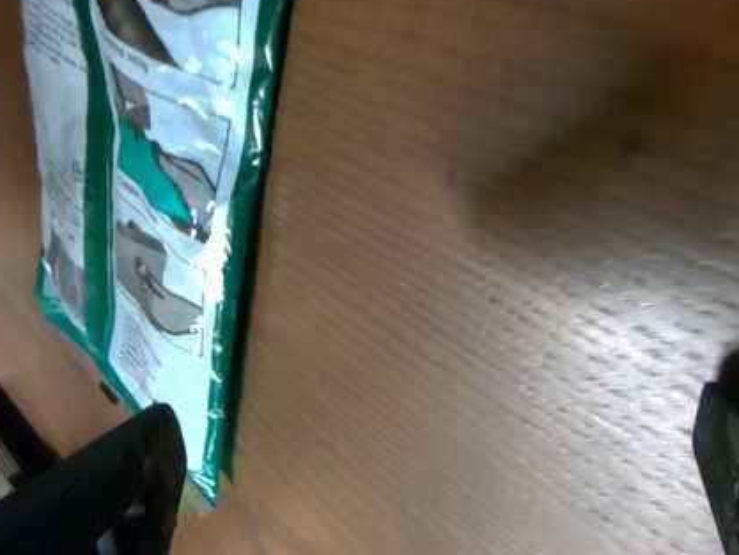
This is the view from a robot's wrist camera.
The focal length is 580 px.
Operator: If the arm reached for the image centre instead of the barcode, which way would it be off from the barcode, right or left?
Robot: right
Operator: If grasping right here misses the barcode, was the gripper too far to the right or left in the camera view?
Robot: right
